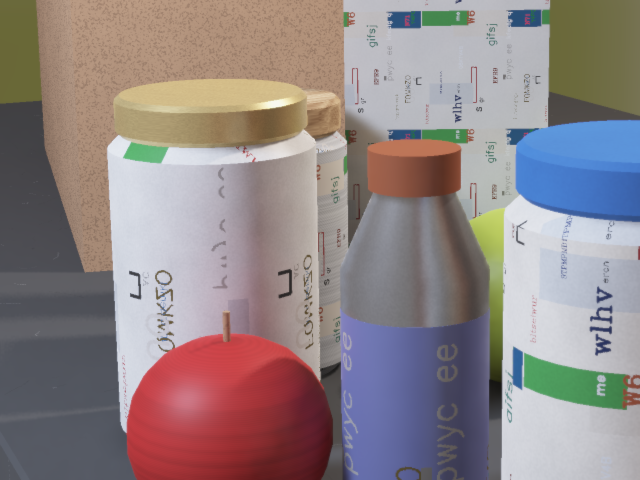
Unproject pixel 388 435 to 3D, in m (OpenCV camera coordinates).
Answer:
(0.022, 0.062, 0.519)

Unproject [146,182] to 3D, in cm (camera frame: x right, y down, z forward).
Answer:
(-6.2, -2.1, 58.5)

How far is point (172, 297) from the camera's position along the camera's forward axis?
0.591m

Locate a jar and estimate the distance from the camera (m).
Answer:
[212, 219], 0.581 m

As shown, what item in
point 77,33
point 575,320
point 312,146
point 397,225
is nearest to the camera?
point 575,320

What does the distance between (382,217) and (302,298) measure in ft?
0.335

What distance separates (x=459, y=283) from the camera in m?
0.509

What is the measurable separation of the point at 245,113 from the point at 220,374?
0.341 feet

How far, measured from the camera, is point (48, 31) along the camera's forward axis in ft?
3.533

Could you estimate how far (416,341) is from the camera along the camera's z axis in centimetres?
51.0

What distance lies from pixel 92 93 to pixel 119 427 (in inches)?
10.45

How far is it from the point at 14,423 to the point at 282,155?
0.543 feet

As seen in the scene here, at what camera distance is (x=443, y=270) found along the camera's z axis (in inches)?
19.98

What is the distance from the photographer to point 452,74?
0.714 m

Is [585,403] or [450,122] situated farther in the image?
[450,122]

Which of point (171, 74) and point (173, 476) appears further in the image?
point (171, 74)

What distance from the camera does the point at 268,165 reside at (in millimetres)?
584

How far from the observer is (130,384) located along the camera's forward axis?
2.015 feet
